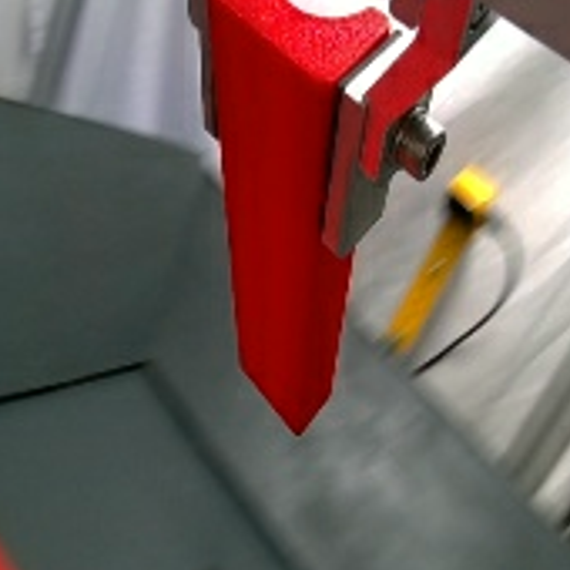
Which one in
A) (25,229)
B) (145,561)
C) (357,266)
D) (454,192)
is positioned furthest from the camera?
(357,266)

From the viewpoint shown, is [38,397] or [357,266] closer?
[38,397]

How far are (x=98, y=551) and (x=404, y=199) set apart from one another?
1.537 ft

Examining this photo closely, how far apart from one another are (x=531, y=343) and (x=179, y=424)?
0.415 meters

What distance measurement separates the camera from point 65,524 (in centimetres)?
41.3

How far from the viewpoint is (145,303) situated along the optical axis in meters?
0.612

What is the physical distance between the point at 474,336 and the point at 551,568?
212 millimetres

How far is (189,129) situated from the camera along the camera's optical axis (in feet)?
2.752

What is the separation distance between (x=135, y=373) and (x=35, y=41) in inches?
25.65

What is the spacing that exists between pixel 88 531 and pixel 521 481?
0.456 meters

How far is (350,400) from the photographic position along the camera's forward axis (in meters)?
0.587

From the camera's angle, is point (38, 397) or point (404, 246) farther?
point (404, 246)

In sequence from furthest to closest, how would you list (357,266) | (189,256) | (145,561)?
1. (357,266)
2. (189,256)
3. (145,561)

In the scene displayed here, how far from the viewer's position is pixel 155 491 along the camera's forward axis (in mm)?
492

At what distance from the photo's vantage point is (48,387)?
50.2cm

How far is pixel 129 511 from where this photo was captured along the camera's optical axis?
1.507 feet

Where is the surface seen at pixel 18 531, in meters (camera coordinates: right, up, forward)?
(-0.201, -0.140, 0.386)

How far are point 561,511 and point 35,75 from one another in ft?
3.316

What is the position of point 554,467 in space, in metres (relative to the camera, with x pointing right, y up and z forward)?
(0.292, -0.148, 0.585)

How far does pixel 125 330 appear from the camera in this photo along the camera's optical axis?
0.582 meters

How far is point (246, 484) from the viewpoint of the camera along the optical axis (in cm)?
54.9

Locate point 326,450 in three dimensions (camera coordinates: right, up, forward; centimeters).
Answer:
(4.4, -13.2, 56.3)
